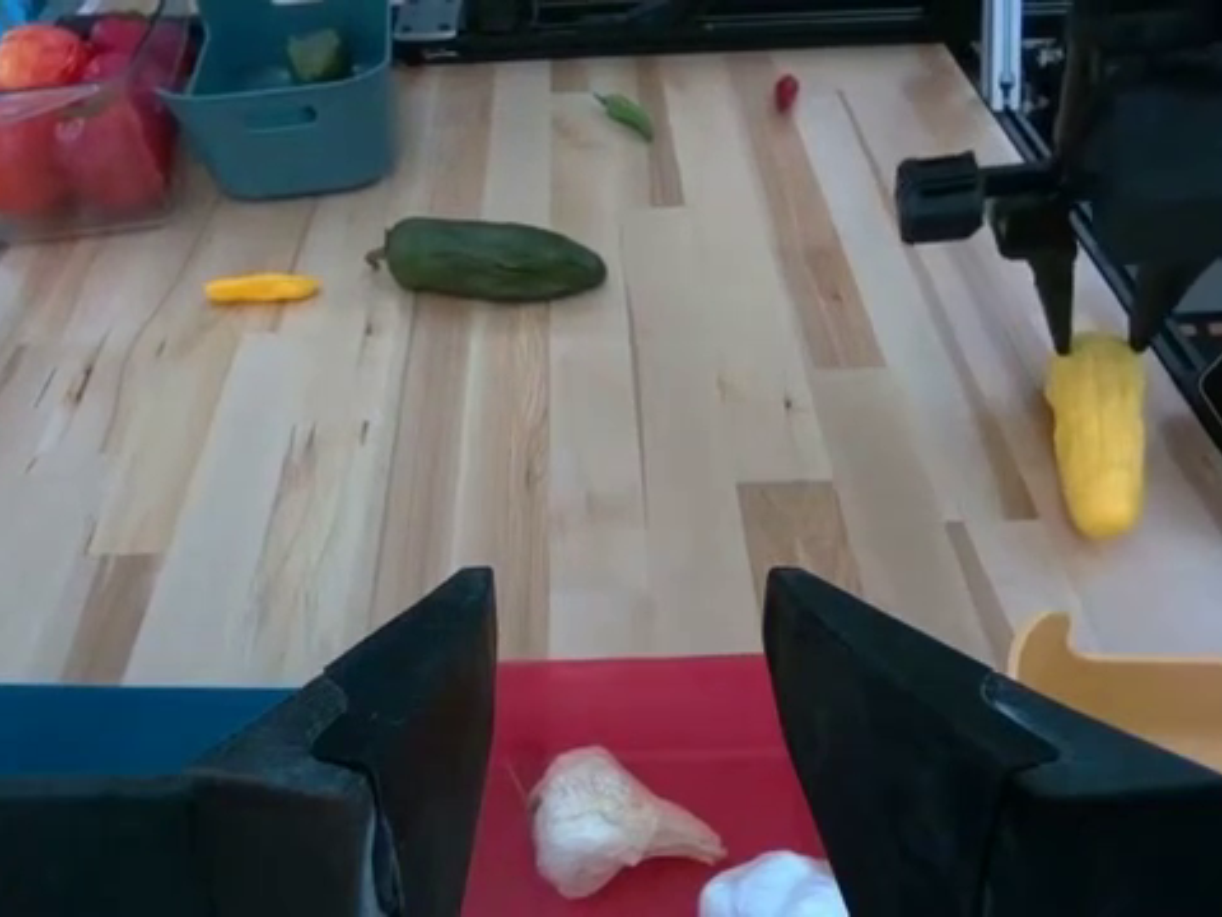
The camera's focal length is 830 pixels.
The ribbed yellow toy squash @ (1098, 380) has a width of 38 mm.
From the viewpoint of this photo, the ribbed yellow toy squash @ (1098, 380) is 374 mm away.
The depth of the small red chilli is 606 mm.
